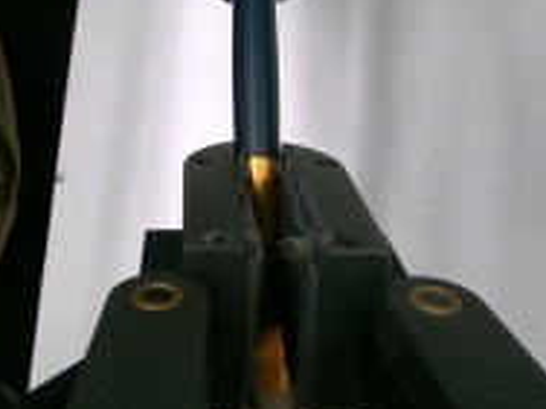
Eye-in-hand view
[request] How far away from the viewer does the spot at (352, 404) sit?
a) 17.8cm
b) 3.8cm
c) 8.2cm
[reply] c) 8.2cm
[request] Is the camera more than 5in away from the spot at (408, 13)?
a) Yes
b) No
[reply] a) Yes
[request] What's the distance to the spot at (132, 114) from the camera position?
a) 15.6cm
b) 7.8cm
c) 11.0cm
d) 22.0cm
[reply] d) 22.0cm
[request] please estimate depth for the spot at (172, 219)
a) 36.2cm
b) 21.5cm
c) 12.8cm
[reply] b) 21.5cm
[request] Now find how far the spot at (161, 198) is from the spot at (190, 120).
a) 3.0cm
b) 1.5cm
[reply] a) 3.0cm
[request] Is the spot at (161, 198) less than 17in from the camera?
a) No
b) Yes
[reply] b) Yes
